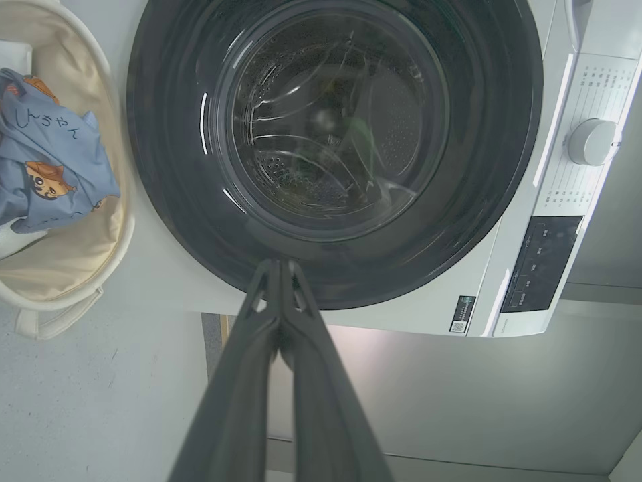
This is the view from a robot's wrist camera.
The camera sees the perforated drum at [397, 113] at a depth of four hundred thirty-seven millimetres.
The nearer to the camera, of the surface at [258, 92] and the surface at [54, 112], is the surface at [54, 112].
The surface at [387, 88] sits four hundred twenty-seven millimetres from the camera.
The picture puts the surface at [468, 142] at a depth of four hundred twenty millimetres.
